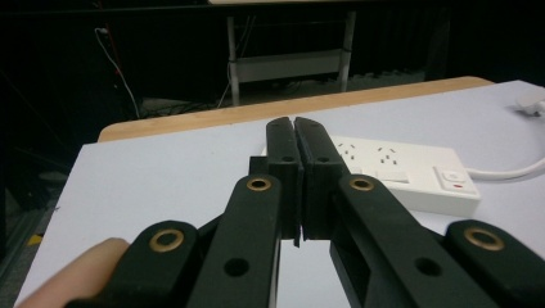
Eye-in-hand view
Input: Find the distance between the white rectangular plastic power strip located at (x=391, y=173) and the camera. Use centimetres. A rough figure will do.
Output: 28 centimetres
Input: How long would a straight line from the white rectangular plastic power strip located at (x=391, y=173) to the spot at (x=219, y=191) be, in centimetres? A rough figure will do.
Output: 18 centimetres
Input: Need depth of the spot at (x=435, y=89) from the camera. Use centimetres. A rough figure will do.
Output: 56 centimetres
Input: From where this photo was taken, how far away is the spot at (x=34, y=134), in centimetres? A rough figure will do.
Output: 113 centimetres
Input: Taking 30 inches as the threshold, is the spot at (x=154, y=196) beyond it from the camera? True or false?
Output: false
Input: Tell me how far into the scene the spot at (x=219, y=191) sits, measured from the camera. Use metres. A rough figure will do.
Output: 0.30 metres
